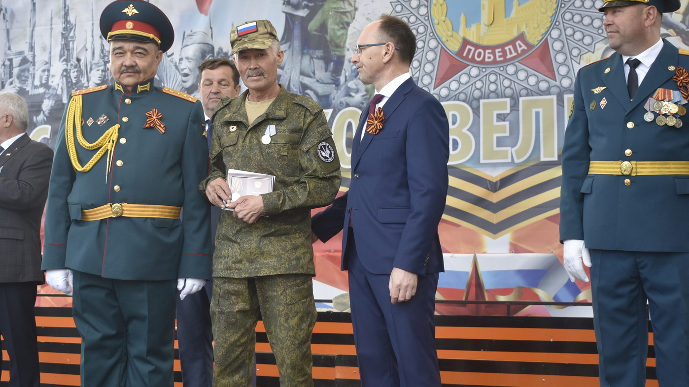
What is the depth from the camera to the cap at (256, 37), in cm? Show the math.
Edges: (229, 40), (276, 31)
True size parallel to the image plane ≈ 17.6 cm
Size in the image = √((276 - 229)² + (40 - 31)²) = 48 px
Focal length ≈ 1180 px
Distance = focal length · true size / size in the image = 1180 · 17.6 / 48 = 432.7 cm
